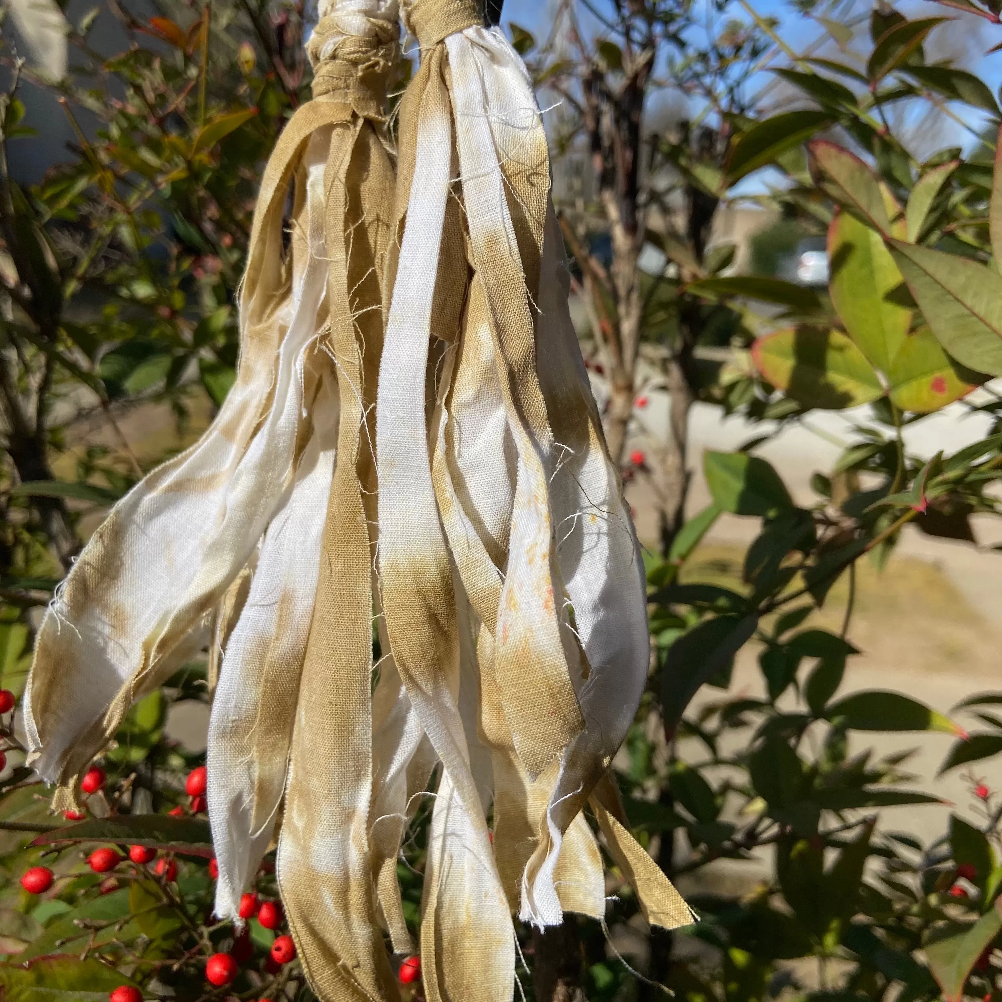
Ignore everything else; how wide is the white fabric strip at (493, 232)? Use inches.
0.6 inches
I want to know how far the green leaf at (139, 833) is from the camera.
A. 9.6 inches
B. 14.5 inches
A
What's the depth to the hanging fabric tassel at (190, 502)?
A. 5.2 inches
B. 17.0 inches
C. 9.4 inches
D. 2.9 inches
C
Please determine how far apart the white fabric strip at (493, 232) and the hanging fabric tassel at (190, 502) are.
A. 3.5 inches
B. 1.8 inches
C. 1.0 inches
A
